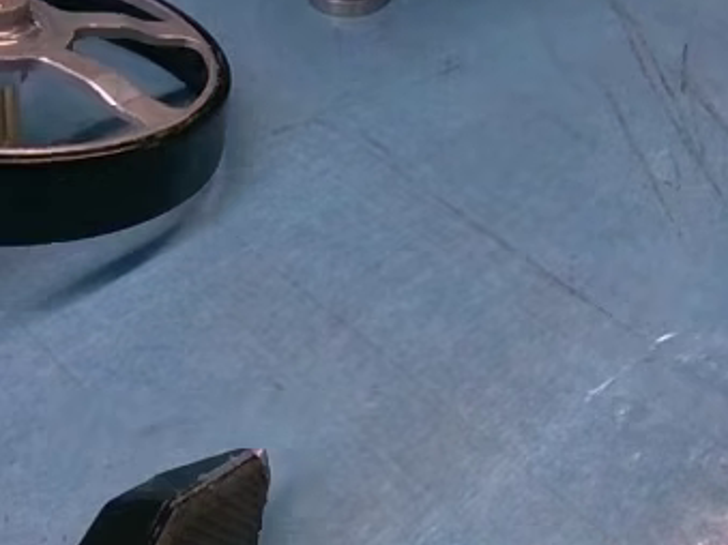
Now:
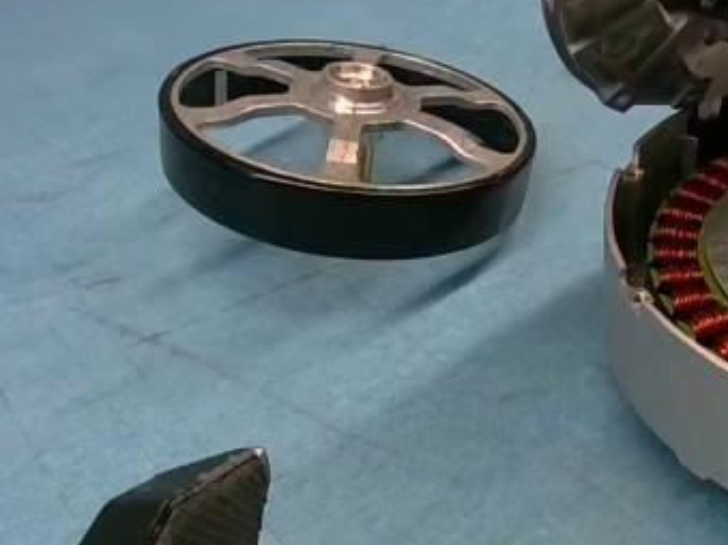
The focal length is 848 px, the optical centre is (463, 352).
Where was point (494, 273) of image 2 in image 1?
[168, 258]
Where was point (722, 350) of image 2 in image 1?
moved
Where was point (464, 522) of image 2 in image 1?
out of view
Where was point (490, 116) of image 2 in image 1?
[178, 56]
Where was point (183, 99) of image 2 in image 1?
out of view
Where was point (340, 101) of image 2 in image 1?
out of view
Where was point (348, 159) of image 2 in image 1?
out of view
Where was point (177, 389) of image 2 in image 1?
out of view
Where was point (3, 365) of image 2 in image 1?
out of view
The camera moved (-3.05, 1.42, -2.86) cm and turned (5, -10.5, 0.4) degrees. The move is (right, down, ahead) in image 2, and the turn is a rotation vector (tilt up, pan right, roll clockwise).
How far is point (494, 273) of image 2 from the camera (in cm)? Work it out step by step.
In image 1: (168, 258)
Lens distortion: small
Without the rotation = (168, 258) rotated by (-5, 10.5, -0.4) degrees = (334, 337)
Parallax in x = 334 - 494 = -160 px
Pixels from centre = 334 - 463 = -129 px
Depth = (focal length * move right - pixels from centre * move ahead) / parallax = (848 * (-3.05) - (-129) * (-2.86)) / (-160) = (-2586.4 - 368.94) / (-160) = -2955.34 / (-160) = 18.5 cm
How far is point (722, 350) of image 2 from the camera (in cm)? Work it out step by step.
In image 1: it moved, so can't triangulate
Depth by eye ≈ 12.3 cm
